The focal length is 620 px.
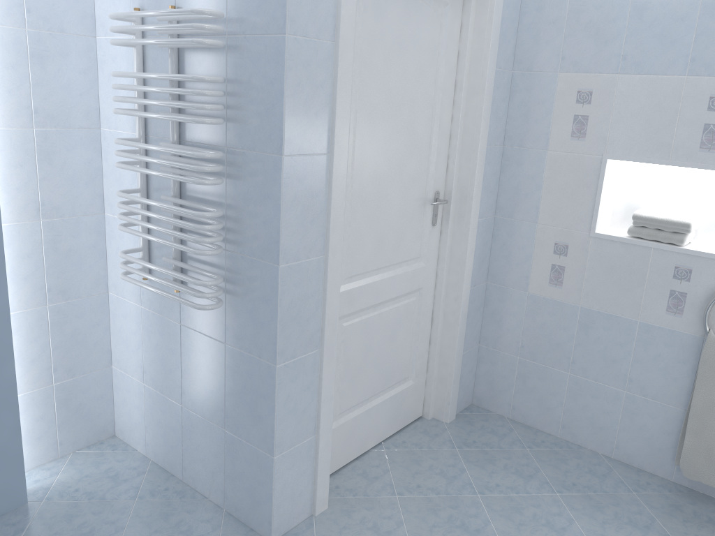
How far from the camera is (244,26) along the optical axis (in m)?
1.81

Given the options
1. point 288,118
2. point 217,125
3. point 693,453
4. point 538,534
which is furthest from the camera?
point 693,453

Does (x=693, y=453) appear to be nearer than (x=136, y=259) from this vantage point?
No

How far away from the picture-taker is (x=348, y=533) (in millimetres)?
2226

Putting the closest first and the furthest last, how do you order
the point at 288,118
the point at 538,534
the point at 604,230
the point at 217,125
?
1. the point at 288,118
2. the point at 217,125
3. the point at 538,534
4. the point at 604,230

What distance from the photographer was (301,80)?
70.6 inches

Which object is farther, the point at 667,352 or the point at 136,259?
the point at 667,352

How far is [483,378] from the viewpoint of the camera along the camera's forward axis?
318cm

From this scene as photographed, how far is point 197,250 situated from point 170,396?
78 cm

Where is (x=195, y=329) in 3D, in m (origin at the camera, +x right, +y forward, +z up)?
(-0.58, 2.23, -0.22)

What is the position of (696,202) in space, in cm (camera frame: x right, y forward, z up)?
(142, 260, 27)

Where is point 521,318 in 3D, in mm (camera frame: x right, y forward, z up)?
(790, 2986, -244)

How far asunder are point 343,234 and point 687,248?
1390 millimetres

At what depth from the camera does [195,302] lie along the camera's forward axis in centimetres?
220

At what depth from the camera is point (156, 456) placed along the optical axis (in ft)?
8.39

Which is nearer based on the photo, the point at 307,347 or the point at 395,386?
the point at 307,347

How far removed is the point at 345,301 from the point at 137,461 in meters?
1.12

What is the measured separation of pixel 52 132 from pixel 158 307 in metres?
0.74

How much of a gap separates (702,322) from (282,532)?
183 centimetres

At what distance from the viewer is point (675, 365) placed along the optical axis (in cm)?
258

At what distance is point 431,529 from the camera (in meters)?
2.27

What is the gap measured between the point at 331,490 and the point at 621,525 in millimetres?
1121

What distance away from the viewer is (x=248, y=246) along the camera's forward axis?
1966 millimetres
